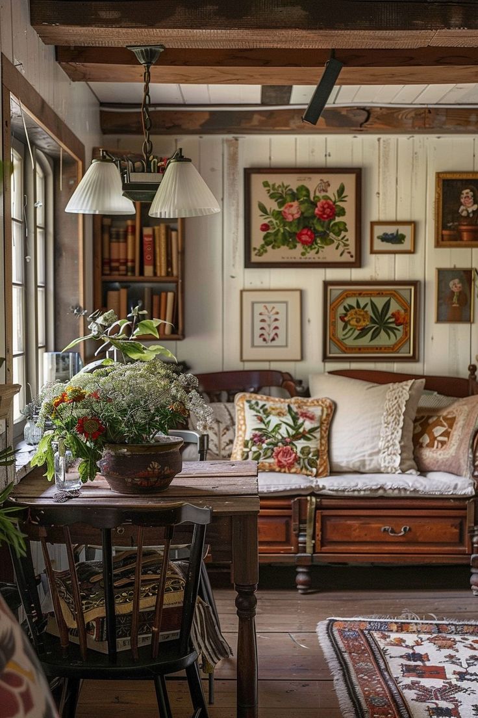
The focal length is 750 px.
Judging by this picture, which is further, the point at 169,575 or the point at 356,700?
the point at 356,700

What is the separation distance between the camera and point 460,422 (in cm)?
406

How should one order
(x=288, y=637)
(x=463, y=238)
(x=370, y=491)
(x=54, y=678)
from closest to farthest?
(x=54, y=678) → (x=288, y=637) → (x=370, y=491) → (x=463, y=238)

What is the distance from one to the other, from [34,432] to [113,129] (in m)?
2.29

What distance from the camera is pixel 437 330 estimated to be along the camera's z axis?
4699 mm

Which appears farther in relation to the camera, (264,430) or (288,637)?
(264,430)

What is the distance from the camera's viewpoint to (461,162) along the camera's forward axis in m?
4.63

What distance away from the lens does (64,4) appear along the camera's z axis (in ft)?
9.14

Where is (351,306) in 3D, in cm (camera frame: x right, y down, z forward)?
(70, -33, 467)

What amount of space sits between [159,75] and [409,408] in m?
2.18

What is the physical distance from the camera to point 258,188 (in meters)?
4.62

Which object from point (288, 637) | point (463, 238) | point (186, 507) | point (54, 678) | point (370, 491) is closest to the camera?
point (186, 507)

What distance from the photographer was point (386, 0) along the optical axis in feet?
9.20

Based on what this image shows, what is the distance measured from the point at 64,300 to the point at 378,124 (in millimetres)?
2132

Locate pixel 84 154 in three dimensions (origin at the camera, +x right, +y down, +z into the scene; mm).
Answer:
(-810, -1068, 3930)

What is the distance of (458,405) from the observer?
4191mm

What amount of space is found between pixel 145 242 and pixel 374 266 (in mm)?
1417

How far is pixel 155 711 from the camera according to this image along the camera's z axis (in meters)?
2.69

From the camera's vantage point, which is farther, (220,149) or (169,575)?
(220,149)

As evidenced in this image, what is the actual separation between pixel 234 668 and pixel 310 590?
0.92 metres

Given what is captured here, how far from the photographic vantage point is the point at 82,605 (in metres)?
2.09

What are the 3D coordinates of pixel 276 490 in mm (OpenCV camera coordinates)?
(193, 680, 3883)

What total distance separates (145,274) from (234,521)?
2401 millimetres
